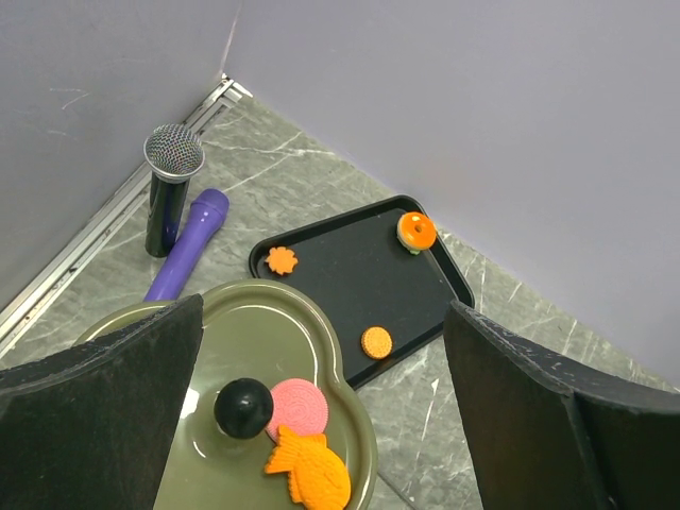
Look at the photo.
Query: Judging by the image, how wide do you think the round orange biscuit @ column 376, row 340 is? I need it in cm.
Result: Maybe 4.9 centimeters.
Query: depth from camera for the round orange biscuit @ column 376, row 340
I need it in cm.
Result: Approximately 61.3 centimeters.
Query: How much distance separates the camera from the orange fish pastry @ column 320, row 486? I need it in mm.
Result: 250 millimeters, roughly.
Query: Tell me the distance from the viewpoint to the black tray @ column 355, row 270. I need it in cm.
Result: 66.0 centimeters or so.
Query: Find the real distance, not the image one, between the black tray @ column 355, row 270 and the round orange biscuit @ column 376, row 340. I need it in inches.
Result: That's roughly 4.6 inches.
